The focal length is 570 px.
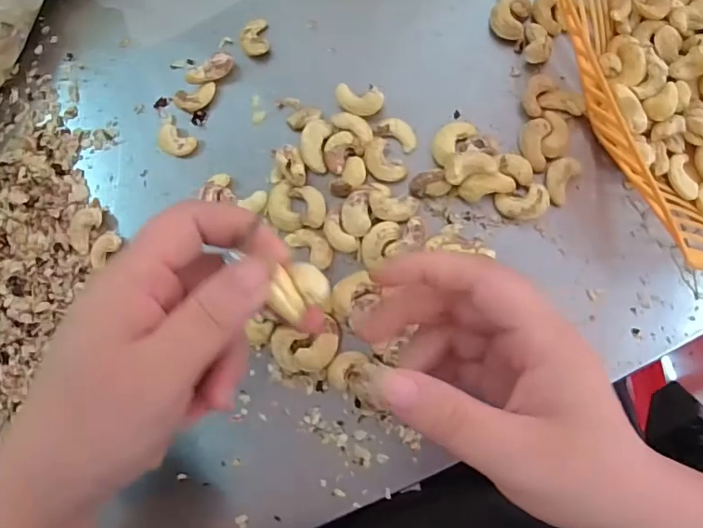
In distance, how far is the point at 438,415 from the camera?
0.592 feet

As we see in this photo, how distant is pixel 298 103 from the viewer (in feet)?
1.00

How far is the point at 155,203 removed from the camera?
311 mm

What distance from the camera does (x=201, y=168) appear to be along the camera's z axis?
1.017 ft

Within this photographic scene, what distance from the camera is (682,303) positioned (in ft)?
0.88

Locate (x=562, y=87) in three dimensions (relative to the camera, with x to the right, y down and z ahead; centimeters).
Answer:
(10.9, -9.7, 28.1)

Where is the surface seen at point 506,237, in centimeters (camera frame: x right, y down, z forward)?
(7.7, -1.5, 28.2)

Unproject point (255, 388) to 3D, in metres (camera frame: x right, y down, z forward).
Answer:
(-0.051, 0.064, 0.293)

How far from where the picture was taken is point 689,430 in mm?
233

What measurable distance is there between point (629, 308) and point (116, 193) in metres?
0.29

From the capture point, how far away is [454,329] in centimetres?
22.8

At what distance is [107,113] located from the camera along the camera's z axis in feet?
1.04

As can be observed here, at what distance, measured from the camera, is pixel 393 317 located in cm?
22.0
